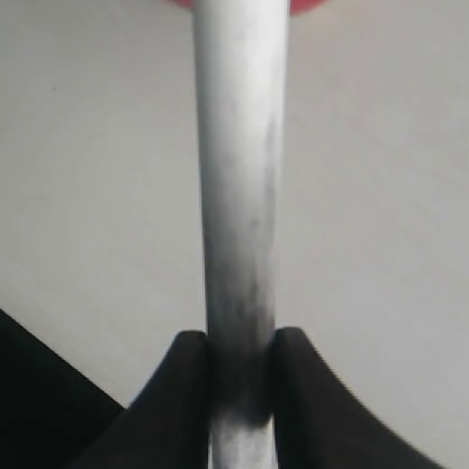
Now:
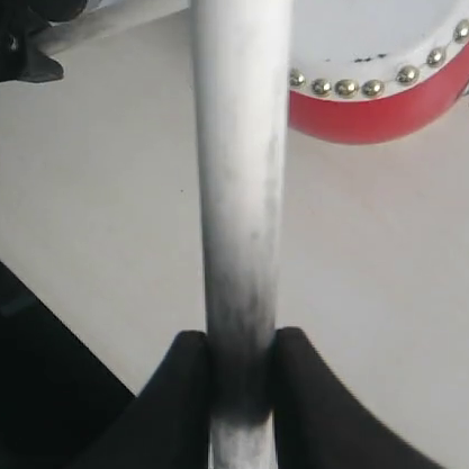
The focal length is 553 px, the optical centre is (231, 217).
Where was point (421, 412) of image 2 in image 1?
[336, 323]
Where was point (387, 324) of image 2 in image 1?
[299, 231]
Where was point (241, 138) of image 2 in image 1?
moved
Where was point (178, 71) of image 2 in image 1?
out of view
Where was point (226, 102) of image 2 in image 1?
moved
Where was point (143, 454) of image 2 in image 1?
on the gripper
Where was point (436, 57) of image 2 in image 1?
out of view
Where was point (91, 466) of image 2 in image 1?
on the gripper
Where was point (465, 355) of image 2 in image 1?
[382, 260]
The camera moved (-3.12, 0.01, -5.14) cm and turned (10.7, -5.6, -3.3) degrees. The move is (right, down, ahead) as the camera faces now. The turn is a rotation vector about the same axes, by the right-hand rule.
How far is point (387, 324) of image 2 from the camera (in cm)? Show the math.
Same point in image 1: (299, 231)
Lens distortion: small
Corrected for the turn = (299, 231) rotated by (-10.7, 5.6, 3.3) degrees = (353, 343)
Disparity in x = 353 − 387 = -34 px
Pixels from centre = 353 − 231 = 122 px
Depth = (focal length × move right − pixels from centre × move ahead) / disparity = (553 × (-3.12) − 122 × (-5.14)) / (-34) = (-1725.36 − (-627.08)) / (-34) = -1098.28 / (-34) = 32.3 cm
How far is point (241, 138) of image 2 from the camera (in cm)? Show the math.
Same point in image 1: it moved, so can't triangulate
Estimated depth ≈ 8.1 cm
